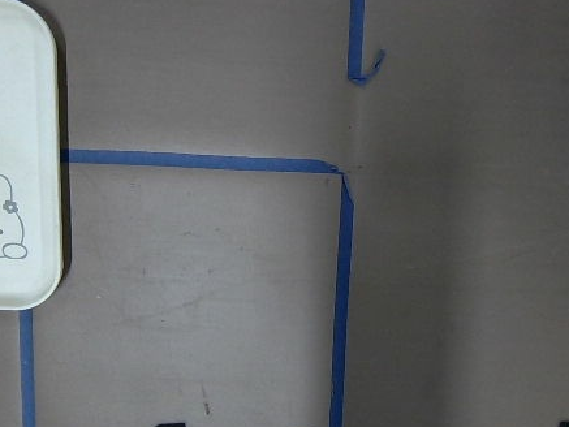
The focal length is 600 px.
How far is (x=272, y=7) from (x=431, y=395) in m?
0.32

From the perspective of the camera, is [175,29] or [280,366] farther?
[280,366]

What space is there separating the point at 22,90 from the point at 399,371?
349mm

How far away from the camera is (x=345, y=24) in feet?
1.41

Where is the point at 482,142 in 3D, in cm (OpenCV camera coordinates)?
(14.7, -5.3, 43.9)

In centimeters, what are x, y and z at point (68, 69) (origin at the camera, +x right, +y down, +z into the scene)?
(-15.3, -10.3, 44.5)

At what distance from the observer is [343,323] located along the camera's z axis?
46.6cm

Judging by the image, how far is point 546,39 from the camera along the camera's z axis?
0.43 m

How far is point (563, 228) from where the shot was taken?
0.45 metres

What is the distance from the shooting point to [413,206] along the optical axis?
449 mm

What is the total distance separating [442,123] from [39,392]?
37.2cm

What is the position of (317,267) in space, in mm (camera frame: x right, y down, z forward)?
(25, 41, 460)

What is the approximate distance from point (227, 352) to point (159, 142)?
16.8 cm

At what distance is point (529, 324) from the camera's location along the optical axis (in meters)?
0.46

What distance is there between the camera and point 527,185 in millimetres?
442

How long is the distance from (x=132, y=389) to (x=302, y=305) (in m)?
0.15

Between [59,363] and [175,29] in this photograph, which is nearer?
[175,29]

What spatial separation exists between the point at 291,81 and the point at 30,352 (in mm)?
287

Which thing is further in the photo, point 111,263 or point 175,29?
point 111,263

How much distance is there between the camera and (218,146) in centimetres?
44.9

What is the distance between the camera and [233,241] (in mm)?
459
